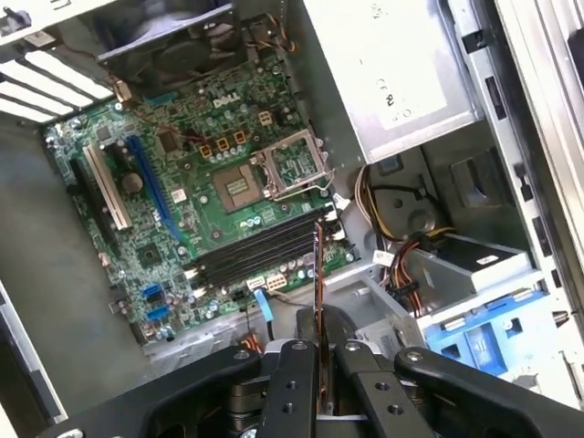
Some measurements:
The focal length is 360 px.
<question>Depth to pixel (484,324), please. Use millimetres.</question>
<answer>The camera is 233 mm from pixel (484,324).</answer>
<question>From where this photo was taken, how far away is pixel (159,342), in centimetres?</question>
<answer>That's 38.3 cm.</answer>
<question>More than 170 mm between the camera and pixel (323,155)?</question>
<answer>yes</answer>
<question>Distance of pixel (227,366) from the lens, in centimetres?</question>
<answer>The camera is 10.1 cm from pixel (227,366).</answer>
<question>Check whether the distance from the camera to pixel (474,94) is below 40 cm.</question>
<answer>yes</answer>
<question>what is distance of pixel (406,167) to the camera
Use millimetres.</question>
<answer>I'd estimate 381 mm.</answer>
